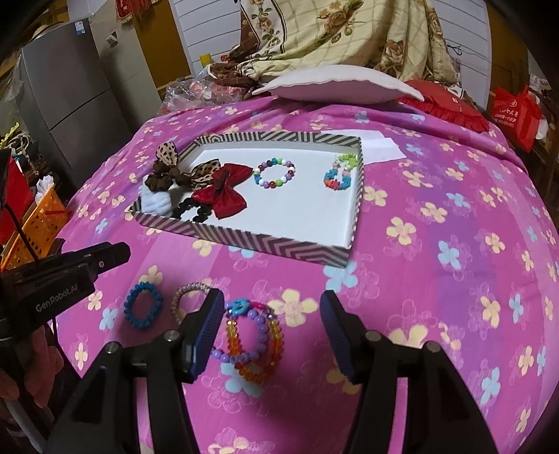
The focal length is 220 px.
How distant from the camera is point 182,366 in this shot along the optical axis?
6.4 centimetres

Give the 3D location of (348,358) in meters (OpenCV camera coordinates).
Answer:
(0.030, 0.046, 0.069)

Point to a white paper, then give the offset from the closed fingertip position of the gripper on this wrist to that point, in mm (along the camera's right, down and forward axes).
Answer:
[377, 147], offset (197, -205, 201)

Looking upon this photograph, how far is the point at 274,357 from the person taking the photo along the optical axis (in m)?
0.17

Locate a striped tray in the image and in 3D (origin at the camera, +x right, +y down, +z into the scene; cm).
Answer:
(266, 244), at (-0.4, 0.6, 22.0)

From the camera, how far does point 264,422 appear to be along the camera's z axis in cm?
13.1

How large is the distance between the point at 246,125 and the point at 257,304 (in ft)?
1.41

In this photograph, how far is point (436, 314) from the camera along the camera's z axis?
0.15m

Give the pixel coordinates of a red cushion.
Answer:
(444,105)

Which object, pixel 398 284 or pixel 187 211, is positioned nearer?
pixel 398 284

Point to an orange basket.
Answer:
[38, 224]

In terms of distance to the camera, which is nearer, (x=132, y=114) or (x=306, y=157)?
(x=306, y=157)

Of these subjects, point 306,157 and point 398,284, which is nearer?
point 398,284

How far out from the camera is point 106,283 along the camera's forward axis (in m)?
0.26

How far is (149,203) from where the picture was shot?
0.28m

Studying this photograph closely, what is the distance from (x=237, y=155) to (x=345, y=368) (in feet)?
1.28

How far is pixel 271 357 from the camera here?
167 millimetres

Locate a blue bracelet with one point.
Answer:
(143, 309)

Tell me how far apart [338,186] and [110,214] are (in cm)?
45.0

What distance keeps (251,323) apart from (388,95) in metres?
0.57

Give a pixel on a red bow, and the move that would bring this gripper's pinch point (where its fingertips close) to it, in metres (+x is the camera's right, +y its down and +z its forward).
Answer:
(224, 190), offset (-0.066, -0.105, 0.166)

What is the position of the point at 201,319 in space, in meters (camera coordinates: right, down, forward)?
(-0.031, 0.037, 0.089)

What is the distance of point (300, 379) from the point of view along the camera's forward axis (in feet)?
0.50
